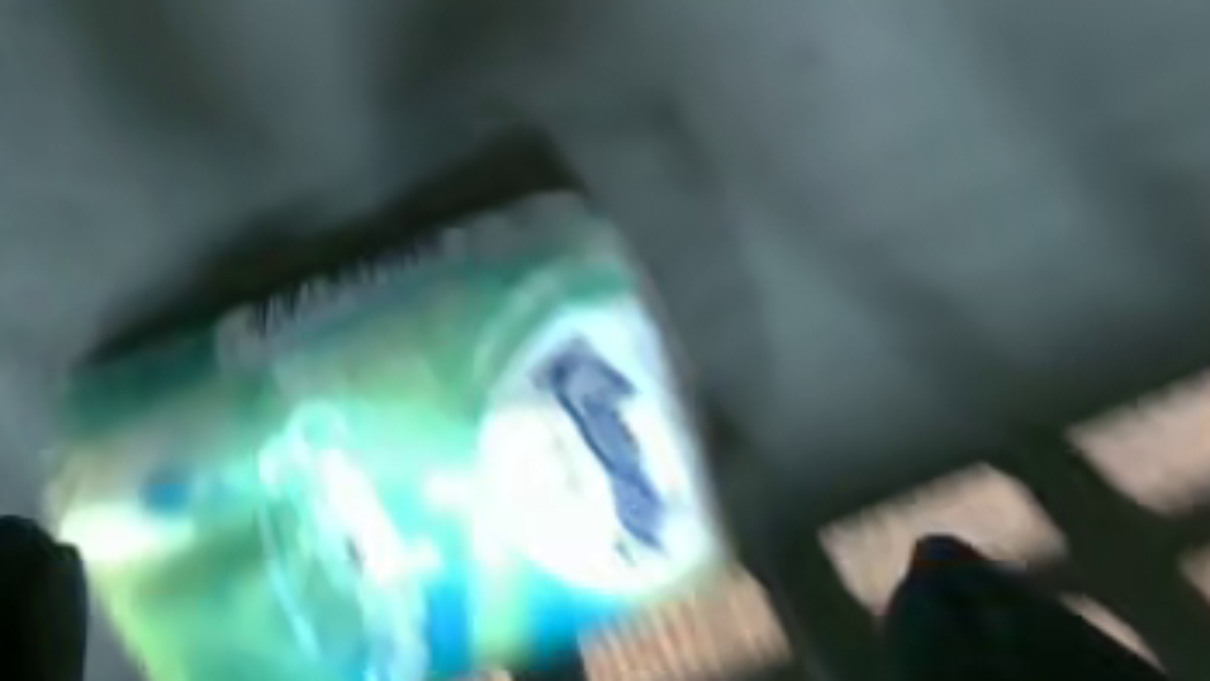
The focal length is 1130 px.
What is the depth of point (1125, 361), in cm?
16.0
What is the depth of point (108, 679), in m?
0.168
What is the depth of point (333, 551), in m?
0.125
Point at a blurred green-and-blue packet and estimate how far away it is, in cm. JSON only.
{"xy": [388, 468], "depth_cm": 12.3}
